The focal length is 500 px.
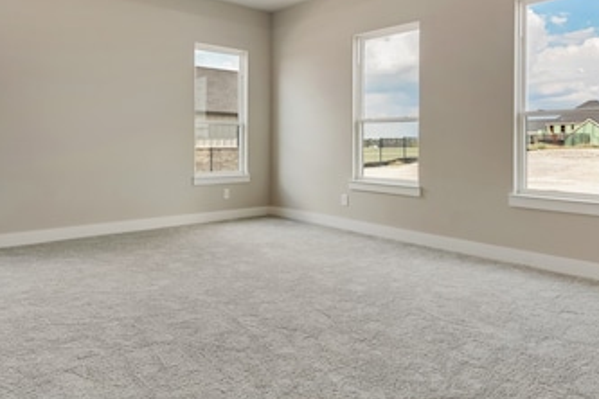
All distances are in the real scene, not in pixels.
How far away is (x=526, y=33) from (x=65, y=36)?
4.29m

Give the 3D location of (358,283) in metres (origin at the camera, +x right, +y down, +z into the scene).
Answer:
(0.40, 0.58, 3.77)

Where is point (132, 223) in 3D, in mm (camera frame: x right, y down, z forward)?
(-1872, 258, 5377)

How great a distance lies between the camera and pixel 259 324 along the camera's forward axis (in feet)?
9.48

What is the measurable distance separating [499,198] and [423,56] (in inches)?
60.2

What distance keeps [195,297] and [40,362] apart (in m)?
1.15

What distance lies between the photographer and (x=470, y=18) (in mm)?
4600

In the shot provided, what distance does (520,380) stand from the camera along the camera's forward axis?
7.87ft

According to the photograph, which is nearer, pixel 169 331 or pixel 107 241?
pixel 169 331

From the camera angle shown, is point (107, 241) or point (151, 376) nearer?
point (151, 376)

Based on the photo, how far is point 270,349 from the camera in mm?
2564

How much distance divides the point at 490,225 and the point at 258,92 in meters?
3.32

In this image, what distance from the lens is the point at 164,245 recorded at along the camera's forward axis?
4.76 meters

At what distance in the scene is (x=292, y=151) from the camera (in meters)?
6.49

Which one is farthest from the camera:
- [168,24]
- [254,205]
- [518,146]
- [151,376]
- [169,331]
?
[254,205]

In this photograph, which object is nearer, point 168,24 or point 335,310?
point 335,310

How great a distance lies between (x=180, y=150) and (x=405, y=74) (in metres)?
2.66

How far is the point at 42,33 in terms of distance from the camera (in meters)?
4.43

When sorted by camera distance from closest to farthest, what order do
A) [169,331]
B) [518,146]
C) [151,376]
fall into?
1. [151,376]
2. [169,331]
3. [518,146]

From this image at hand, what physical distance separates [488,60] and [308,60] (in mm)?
2289

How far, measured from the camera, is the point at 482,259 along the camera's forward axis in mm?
4639

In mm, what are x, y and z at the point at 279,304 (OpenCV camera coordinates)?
(-146, 642, 3228)

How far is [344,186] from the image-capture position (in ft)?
19.3
